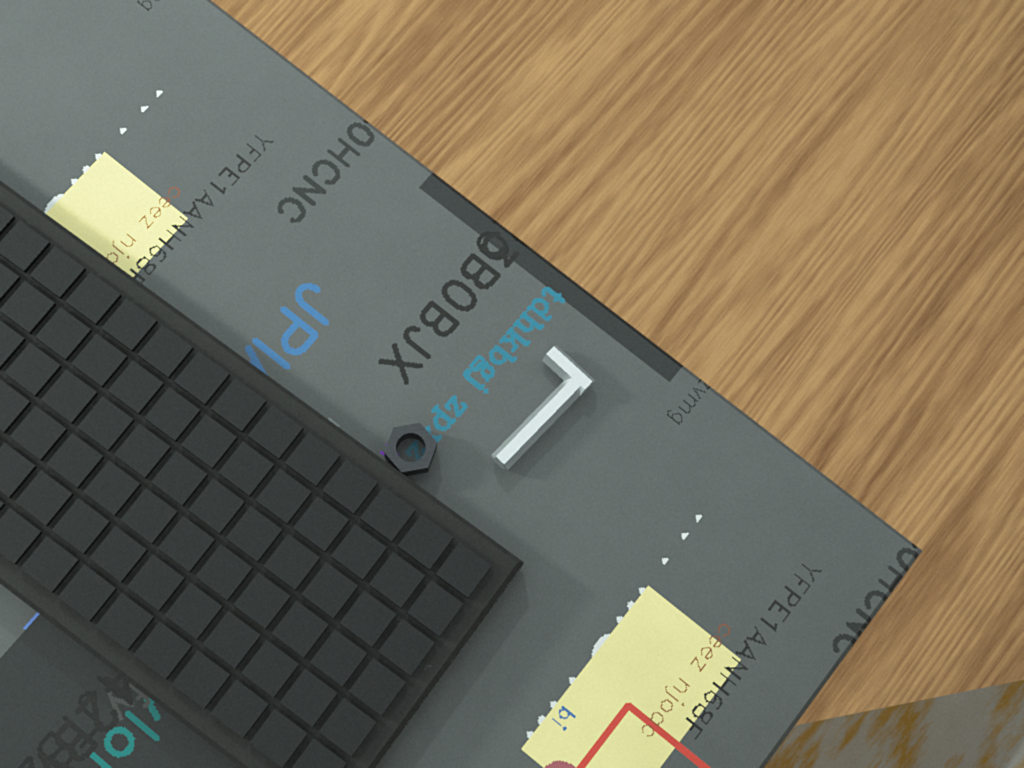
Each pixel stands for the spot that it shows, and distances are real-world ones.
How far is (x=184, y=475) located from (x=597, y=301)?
7.46 inches

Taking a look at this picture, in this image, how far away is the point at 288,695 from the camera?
1.999 feet

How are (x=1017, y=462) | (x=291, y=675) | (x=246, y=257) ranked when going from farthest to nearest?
(x=1017, y=462) > (x=246, y=257) > (x=291, y=675)

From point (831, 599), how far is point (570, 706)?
0.385 feet

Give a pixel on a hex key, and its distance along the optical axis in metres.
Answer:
(547,408), 0.653 metres

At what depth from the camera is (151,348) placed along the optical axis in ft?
2.106

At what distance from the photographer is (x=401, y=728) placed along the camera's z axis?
0.613 m

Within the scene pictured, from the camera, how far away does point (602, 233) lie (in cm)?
169.1

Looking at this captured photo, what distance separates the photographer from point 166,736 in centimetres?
61.9

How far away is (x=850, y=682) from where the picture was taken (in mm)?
1581

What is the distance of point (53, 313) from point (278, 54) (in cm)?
15.4

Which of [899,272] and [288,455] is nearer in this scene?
[288,455]

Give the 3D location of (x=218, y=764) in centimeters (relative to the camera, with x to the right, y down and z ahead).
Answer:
(-11.6, 15.0, 61.8)

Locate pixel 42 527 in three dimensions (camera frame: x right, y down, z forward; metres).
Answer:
(-0.187, 0.057, 0.624)

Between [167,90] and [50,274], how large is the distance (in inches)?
4.01

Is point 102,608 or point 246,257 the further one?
point 246,257

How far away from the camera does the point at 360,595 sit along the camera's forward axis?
0.621 m

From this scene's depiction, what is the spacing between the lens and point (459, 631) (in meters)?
0.622
